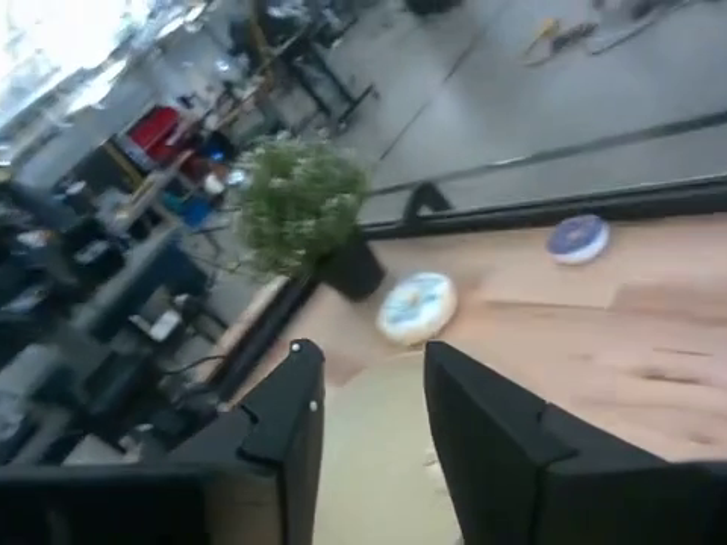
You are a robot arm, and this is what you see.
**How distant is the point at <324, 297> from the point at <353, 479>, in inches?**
About 12.8 inches.

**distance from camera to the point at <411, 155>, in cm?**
About 366.0 centimeters.

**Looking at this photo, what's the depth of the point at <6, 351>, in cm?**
About 37.5 centimeters.

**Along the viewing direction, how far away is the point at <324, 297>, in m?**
About 0.699 meters.

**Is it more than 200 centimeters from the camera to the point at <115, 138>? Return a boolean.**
True

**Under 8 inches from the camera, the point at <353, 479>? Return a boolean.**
False

